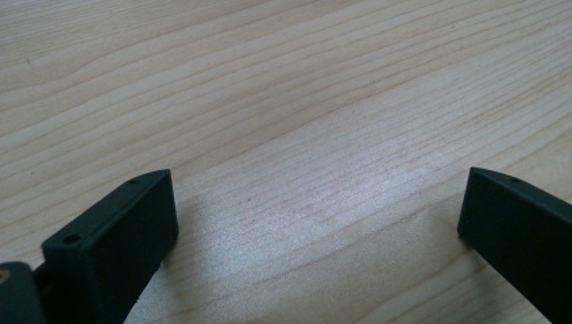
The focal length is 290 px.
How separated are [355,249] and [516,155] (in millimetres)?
65

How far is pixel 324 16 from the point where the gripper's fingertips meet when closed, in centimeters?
7.5

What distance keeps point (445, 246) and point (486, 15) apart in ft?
0.361

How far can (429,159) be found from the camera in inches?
3.83

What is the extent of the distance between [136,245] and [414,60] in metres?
0.117

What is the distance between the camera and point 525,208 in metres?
0.061

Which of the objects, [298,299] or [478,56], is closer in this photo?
[298,299]

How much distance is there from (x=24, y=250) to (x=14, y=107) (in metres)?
0.057

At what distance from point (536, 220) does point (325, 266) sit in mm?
49

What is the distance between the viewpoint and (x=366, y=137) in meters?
0.102

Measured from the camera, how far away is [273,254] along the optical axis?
84mm

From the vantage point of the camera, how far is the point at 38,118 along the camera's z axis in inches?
4.16

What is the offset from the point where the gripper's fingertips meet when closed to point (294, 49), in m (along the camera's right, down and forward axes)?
(-0.006, -0.054, 0.007)

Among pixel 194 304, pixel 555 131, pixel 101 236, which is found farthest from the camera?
pixel 555 131

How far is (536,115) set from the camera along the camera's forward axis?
0.105 meters

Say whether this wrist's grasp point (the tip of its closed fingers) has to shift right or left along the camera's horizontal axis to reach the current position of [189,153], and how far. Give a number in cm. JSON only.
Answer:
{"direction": "left", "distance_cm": 4.2}

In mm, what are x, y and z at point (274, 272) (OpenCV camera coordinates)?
(-3, 30, 82)

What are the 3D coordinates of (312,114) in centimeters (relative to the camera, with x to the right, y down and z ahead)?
(0.9, -1.8, 10.6)

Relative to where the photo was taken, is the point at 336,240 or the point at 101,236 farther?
the point at 336,240

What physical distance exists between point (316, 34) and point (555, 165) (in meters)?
0.099

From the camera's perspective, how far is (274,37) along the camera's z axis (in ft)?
0.407

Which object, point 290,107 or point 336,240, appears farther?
point 290,107

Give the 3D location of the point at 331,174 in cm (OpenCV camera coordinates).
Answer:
(1.4, 0.4, 9.5)

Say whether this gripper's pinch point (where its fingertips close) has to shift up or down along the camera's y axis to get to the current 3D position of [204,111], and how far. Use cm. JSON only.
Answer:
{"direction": "up", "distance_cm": 2.6}

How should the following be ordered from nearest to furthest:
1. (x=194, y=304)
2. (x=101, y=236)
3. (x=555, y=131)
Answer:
(x=101, y=236), (x=194, y=304), (x=555, y=131)

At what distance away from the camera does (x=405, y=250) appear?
0.084 m

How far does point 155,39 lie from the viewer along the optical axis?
0.124m
